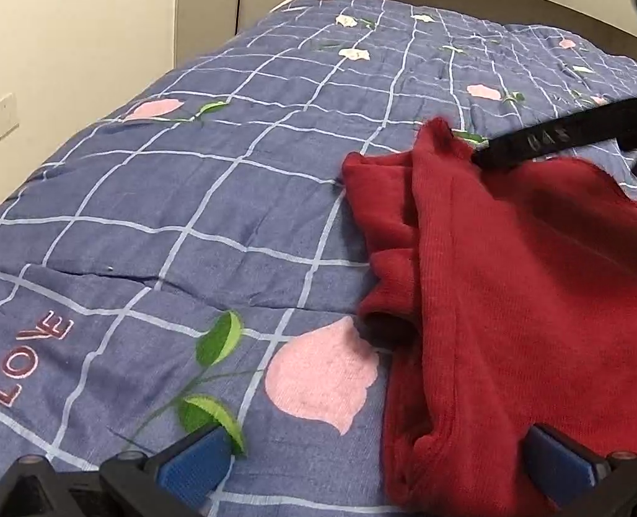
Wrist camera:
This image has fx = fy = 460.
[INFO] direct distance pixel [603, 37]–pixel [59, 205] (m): 1.940
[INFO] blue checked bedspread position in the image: [157, 212]
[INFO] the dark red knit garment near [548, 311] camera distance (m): 0.166
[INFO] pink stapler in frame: no
